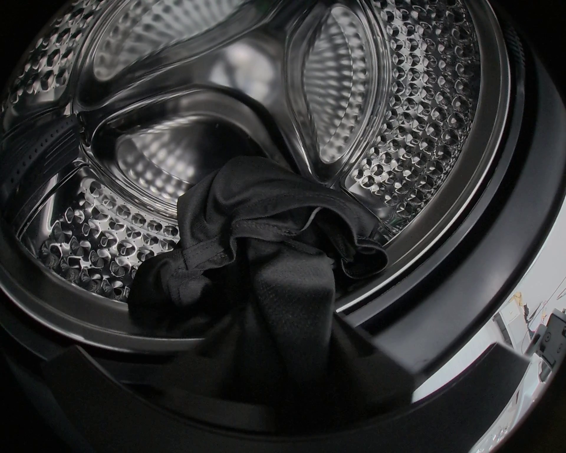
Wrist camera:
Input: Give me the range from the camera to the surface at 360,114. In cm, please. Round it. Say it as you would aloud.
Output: twenty-two centimetres
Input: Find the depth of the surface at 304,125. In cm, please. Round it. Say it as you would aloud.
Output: twenty centimetres
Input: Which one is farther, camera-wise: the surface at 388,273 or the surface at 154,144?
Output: the surface at 154,144
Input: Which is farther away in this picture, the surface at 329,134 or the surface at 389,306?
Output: the surface at 329,134
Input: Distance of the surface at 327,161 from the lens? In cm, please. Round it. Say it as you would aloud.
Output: twenty-eight centimetres
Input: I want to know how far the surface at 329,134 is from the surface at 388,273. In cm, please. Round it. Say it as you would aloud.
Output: twenty-five centimetres
